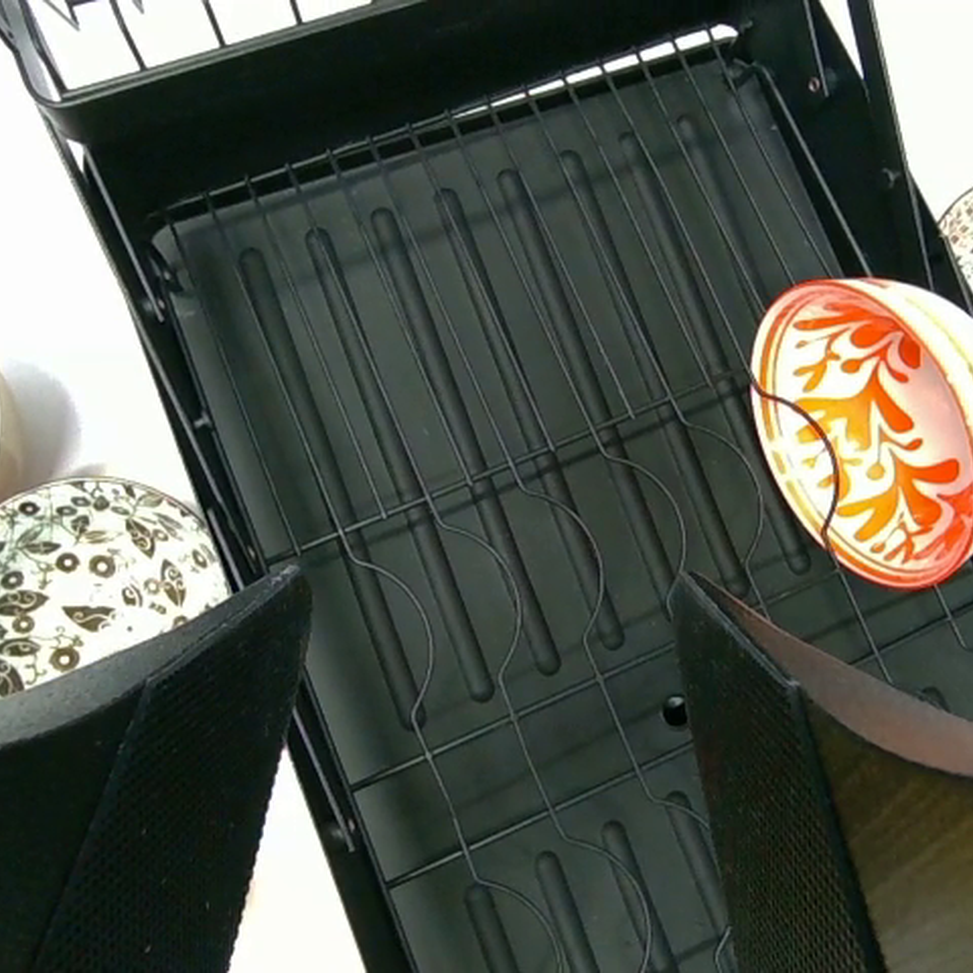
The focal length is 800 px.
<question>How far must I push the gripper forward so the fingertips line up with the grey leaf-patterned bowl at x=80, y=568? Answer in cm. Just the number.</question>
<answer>10.3</answer>
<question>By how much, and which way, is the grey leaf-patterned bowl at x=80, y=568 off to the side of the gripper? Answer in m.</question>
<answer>left: 0.182</answer>
